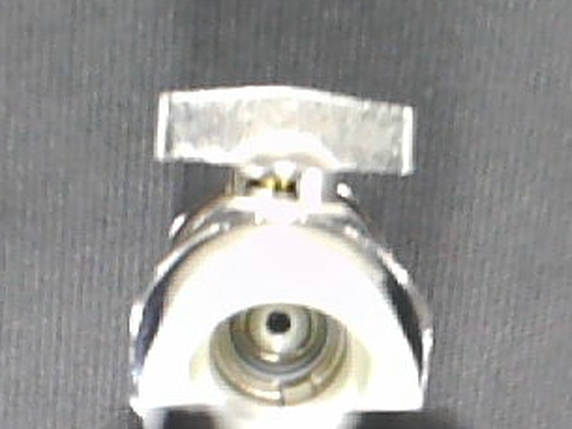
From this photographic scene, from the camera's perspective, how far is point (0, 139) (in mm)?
223

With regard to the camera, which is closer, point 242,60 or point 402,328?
point 402,328

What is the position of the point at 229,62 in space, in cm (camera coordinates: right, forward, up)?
(-1.4, 22.3, 3.7)

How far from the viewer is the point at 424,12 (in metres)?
0.222

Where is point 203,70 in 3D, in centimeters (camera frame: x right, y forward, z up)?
(-2.0, 22.3, 3.5)

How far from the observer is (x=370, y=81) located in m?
0.225

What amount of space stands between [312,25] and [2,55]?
0.074 m

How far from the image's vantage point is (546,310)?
23.4cm

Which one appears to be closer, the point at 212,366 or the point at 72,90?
the point at 212,366

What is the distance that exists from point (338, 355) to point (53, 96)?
127 millimetres

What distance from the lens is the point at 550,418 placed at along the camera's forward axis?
0.238m

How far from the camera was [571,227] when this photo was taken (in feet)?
0.755

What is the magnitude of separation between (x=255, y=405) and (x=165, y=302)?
0.018m

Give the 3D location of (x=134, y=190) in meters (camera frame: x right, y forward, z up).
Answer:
(-0.037, 0.227, 0.006)

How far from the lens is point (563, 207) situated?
0.229 metres

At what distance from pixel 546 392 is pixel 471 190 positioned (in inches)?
2.21

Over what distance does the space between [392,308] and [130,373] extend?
0.428ft

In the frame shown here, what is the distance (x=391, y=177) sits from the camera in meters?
0.227

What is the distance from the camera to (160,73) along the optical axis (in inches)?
8.76

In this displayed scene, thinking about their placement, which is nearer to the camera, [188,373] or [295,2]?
[188,373]

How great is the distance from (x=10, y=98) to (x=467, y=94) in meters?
0.110
